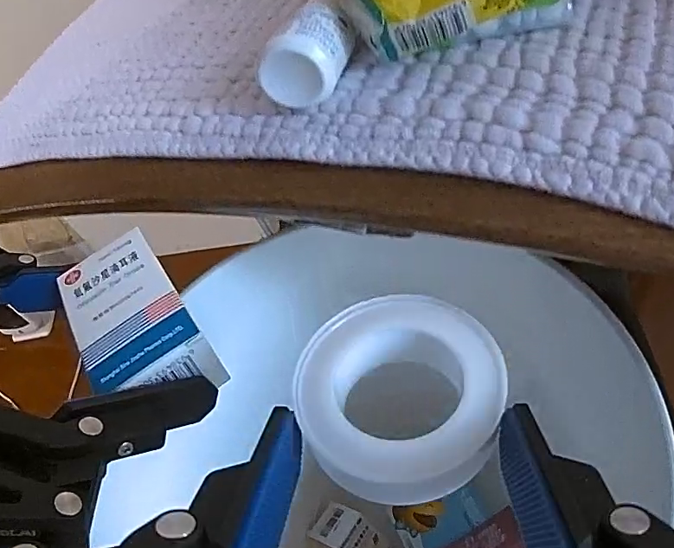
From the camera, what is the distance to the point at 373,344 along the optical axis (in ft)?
0.461

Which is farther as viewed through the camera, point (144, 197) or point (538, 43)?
point (144, 197)

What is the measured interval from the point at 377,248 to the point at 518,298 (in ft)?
0.275

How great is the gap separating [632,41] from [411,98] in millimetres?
101

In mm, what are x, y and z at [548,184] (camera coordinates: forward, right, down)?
(164, 69, -30)

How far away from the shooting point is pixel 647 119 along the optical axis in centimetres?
16.4

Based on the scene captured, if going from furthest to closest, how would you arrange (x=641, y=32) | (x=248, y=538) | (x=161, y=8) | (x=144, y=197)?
(x=161, y=8)
(x=144, y=197)
(x=641, y=32)
(x=248, y=538)

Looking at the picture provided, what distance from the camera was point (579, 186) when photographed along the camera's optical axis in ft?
0.521

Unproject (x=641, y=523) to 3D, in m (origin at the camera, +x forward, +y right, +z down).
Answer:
(0.067, 0.047, 0.039)

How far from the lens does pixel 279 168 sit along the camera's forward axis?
212 millimetres

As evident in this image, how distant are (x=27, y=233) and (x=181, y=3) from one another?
1.237 metres

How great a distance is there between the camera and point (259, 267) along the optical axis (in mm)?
321

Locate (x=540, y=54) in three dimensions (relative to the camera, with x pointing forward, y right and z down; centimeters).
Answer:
(19.8, 8.2, -9.3)

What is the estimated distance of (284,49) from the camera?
0.638ft

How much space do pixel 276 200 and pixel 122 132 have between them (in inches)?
4.81

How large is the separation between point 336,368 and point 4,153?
0.320 metres

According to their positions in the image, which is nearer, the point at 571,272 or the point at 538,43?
the point at 538,43

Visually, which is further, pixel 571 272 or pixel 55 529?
pixel 571 272

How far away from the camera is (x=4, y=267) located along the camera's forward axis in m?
0.163

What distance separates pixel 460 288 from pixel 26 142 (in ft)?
0.980

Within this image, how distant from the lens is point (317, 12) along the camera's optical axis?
0.207 metres

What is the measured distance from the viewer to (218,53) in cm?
28.0

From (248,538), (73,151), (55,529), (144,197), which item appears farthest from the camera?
(73,151)
